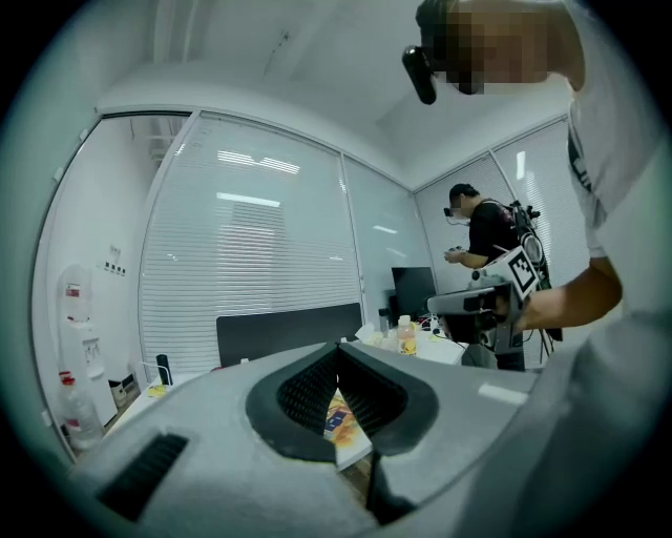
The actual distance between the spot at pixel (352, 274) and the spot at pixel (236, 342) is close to 80.3 cm.
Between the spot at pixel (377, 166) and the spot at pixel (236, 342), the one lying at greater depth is the spot at pixel (377, 166).
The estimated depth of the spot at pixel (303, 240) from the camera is 95.2 cm.
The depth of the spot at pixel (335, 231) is 111.1 cm.
